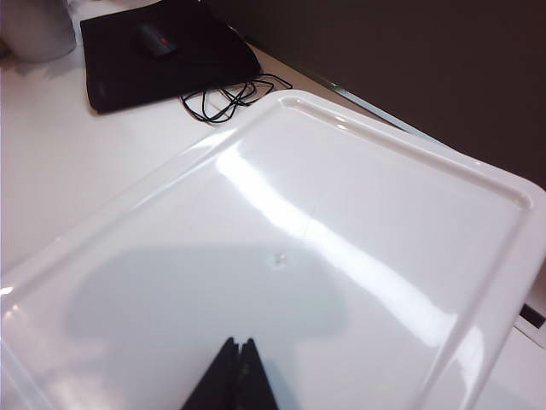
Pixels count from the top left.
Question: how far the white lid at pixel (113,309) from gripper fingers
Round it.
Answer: 0.04 metres in a straight line.

